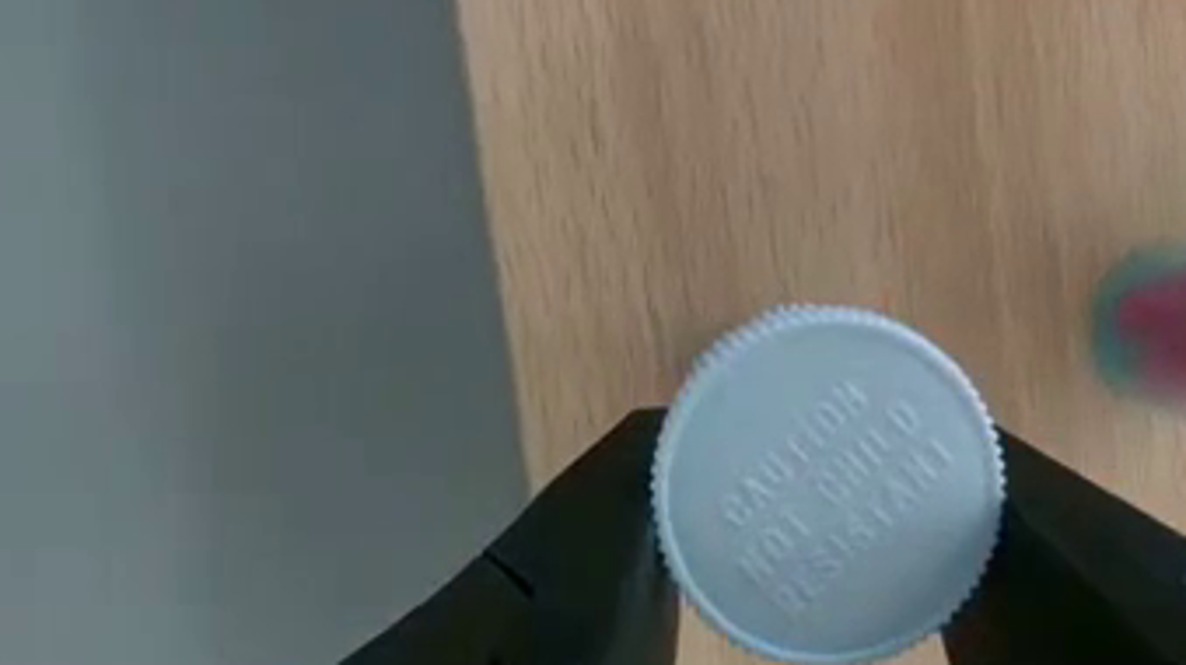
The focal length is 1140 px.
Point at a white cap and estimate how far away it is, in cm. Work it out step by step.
Position in the image: (823, 477)
Endpoints: (655, 488), (1002, 488)
Size in the image = 1002 - 655 = 347 px
Physical size ≈ 2.6 cm
Distance = focal length · physical size / size in the image = 1140 · 2.6 / 347 = 8.5 cm
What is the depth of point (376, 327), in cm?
17.8
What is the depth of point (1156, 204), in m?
0.15
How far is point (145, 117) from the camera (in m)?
0.17
